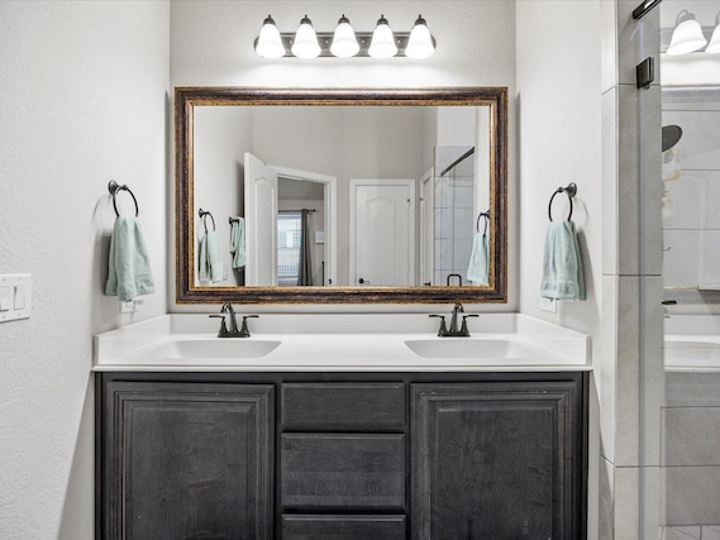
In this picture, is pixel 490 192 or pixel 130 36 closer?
pixel 130 36

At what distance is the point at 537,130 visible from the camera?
195 centimetres

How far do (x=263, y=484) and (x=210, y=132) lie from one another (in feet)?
5.05

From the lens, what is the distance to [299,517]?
1.52 meters

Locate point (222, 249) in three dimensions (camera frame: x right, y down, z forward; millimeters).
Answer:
(-644, -94, 2159)

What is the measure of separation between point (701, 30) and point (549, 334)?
105 centimetres

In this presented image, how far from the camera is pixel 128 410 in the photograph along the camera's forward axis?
5.00ft

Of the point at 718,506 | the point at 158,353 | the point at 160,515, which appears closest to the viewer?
the point at 718,506

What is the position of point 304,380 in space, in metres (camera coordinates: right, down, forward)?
(-0.19, 0.36, 1.54)

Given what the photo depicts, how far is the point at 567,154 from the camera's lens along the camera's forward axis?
5.49 ft

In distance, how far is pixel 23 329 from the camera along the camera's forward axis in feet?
3.77

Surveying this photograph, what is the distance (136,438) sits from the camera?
1.52 meters

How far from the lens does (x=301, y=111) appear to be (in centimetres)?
216

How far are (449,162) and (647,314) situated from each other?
1.09 metres

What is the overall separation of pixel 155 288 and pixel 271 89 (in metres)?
1.04

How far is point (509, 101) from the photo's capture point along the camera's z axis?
7.08 ft

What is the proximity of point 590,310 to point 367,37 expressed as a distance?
1516 millimetres

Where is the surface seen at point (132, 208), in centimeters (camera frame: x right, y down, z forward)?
(-89, -24, 180)

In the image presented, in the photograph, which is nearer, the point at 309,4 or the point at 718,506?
the point at 718,506

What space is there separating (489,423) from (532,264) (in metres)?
0.78

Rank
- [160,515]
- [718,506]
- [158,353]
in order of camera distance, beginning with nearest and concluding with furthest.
[718,506]
[160,515]
[158,353]

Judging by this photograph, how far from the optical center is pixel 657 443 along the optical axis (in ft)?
4.40

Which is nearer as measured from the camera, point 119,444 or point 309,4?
point 119,444
